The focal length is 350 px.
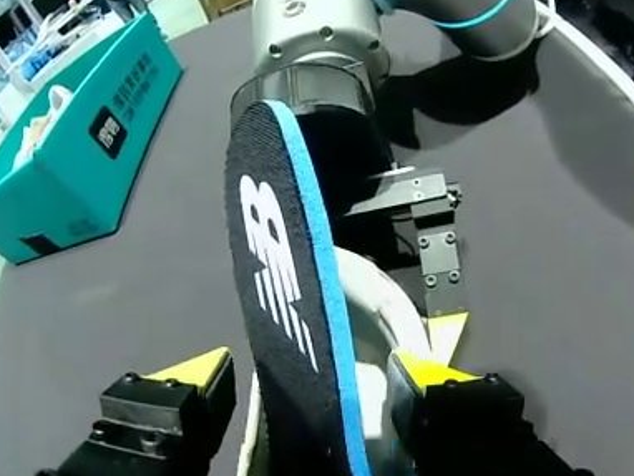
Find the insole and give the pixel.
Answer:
(289, 309)

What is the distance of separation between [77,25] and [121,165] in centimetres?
544.3

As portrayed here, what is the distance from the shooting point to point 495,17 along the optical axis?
0.208 m

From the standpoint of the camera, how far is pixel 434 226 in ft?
0.574

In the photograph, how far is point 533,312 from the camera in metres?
0.194

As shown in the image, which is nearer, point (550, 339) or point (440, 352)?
point (440, 352)

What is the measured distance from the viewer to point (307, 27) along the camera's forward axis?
0.187 metres

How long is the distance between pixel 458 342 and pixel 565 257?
10.0 cm

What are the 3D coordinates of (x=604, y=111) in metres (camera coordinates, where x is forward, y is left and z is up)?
(0.252, -0.294, 0.127)

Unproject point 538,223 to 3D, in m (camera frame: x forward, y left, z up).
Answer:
(0.224, -0.164, 0.010)

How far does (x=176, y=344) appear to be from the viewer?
0.872ft

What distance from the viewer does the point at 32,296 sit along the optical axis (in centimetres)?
37.5

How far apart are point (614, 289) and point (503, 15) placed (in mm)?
222

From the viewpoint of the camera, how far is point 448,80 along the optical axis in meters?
0.335

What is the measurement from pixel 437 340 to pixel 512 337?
0.244 feet

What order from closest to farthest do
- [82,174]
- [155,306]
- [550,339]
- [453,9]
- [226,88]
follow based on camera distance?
[550,339] < [453,9] < [155,306] < [82,174] < [226,88]

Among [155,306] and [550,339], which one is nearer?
[550,339]

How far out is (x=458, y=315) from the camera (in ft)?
0.521
